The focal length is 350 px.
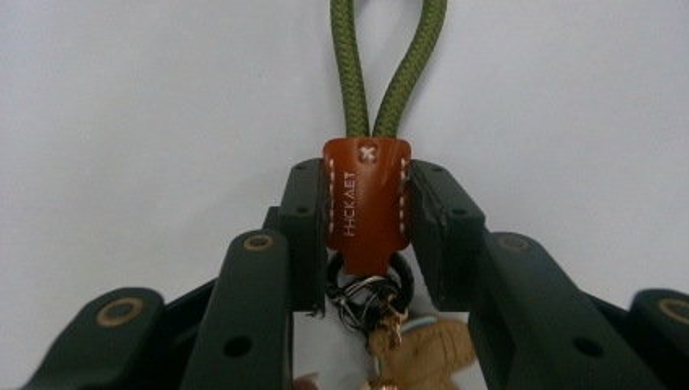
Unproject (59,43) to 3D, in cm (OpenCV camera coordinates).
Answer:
(-9.2, -4.9, 11.3)

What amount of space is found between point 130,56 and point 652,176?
0.18 m

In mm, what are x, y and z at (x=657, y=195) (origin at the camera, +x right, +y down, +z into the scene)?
(111, 0, 124)

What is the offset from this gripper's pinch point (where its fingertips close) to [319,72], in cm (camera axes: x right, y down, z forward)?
(-1.3, -3.6, 1.0)

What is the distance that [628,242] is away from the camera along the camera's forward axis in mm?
124

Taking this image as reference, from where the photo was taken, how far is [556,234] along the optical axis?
0.12 m

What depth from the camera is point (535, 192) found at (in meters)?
0.12

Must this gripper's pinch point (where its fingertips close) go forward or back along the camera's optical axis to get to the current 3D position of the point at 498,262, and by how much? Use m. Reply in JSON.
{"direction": "back", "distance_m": 0.039}

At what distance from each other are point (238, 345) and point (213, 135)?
81mm

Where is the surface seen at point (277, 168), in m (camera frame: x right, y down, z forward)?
(-0.023, -0.009, 0.118)

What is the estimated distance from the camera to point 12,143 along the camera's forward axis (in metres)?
0.11

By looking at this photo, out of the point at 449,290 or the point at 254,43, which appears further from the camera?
the point at 254,43

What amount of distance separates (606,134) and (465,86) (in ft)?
0.17

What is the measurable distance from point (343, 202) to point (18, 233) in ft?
0.35

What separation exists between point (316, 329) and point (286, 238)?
55 mm

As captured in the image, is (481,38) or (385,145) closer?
(385,145)

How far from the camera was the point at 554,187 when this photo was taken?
12.2 centimetres

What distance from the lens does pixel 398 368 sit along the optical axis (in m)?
0.10

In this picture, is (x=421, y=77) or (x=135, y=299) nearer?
(x=135, y=299)

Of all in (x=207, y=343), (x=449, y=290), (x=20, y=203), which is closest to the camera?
(x=207, y=343)

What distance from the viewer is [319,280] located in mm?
81

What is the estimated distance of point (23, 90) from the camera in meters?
0.11

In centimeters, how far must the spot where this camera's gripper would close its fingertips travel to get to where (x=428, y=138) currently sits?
3.0

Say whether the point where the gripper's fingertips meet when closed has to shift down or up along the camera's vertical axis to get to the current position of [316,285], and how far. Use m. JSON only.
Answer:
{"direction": "down", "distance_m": 0.025}

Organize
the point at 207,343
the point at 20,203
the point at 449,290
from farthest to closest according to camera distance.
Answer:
the point at 20,203, the point at 449,290, the point at 207,343

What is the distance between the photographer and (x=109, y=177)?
11.5 cm
